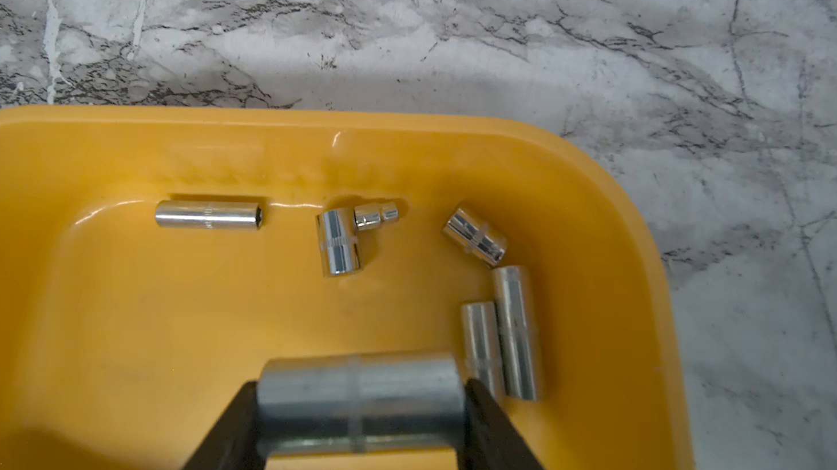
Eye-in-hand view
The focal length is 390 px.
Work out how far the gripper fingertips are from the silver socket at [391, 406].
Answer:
I estimate 0.6 in.
